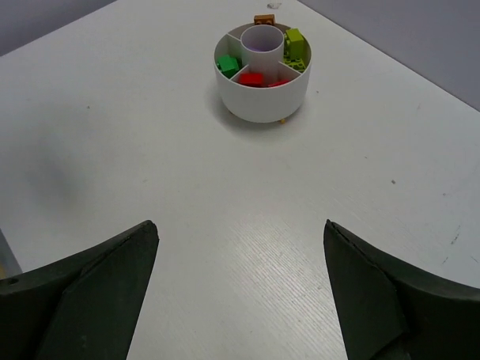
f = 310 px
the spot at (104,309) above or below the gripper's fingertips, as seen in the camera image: below
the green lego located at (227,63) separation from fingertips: 37.5 cm
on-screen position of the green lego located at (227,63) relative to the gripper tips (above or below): above
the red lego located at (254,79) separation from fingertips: 34.4 cm
